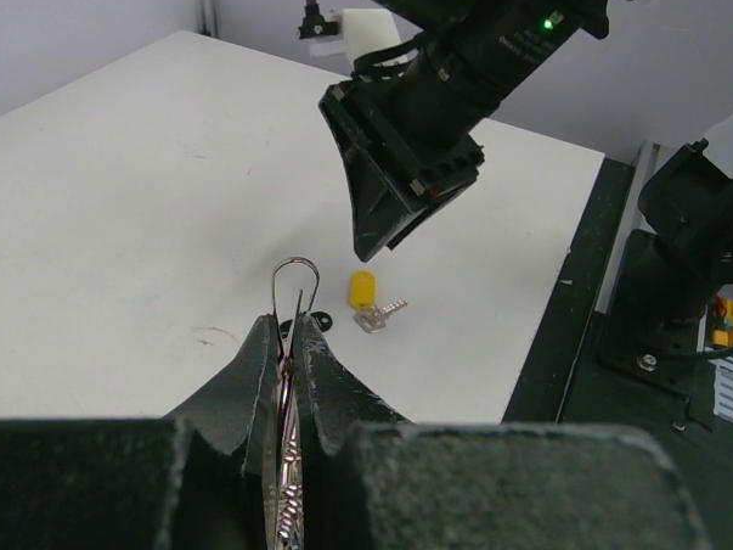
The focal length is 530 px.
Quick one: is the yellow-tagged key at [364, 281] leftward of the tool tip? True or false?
false
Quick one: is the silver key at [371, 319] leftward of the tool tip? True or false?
false
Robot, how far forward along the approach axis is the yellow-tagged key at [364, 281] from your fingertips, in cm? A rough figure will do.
about 22 cm
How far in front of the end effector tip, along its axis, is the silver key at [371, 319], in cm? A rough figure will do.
about 18 cm
